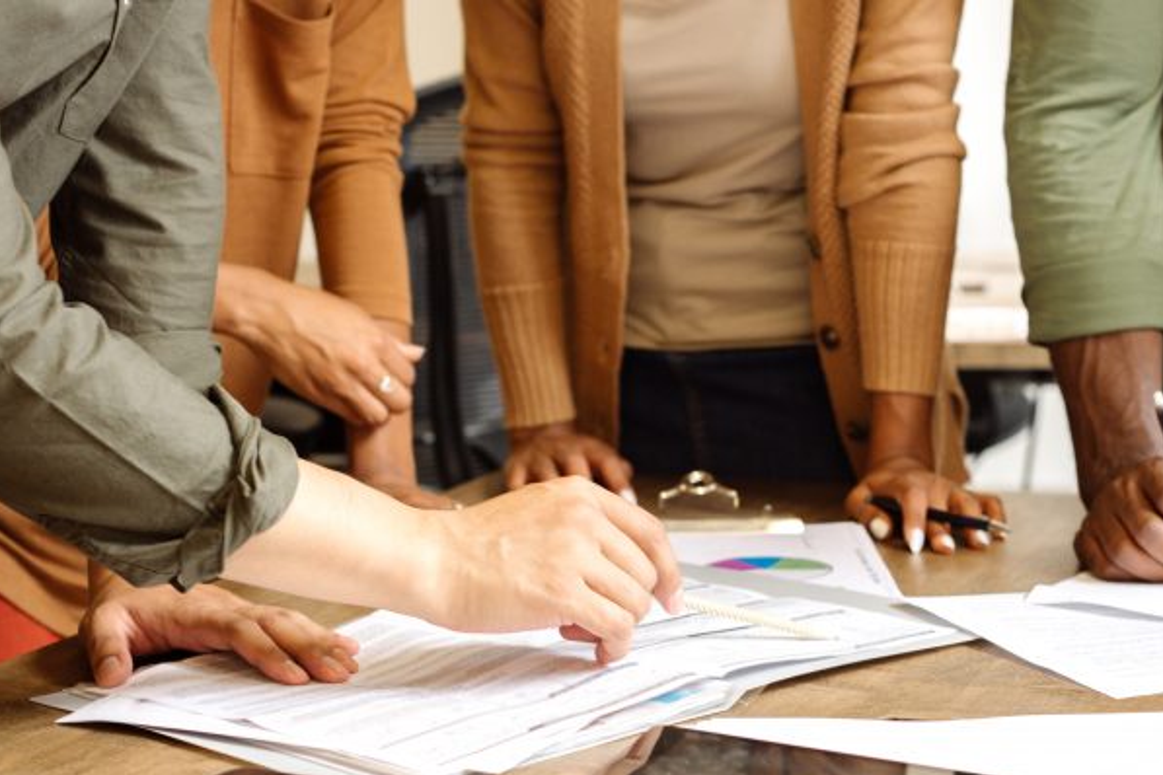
whats closer to the camera the paper with text located at (1152,647) or the shirt cuff located at (219,520)
Return JSON.

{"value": "shirt cuff"}

